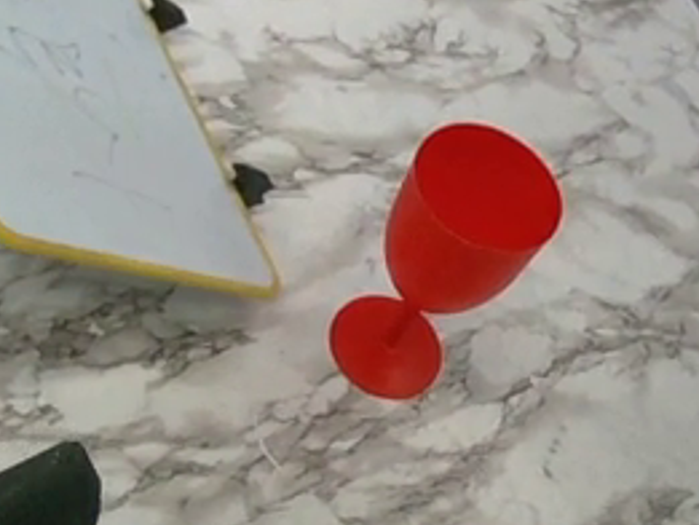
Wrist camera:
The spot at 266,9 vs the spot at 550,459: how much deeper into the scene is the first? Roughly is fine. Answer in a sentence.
With the spot at 550,459 set to zero depth, the spot at 266,9 sits at 0.15 metres.

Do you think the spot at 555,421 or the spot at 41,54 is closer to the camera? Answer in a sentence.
Between the spot at 555,421 and the spot at 41,54, the lens is nearest to the spot at 41,54.

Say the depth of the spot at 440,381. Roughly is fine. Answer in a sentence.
The spot at 440,381 lies at roughly 0.66 metres from the camera.

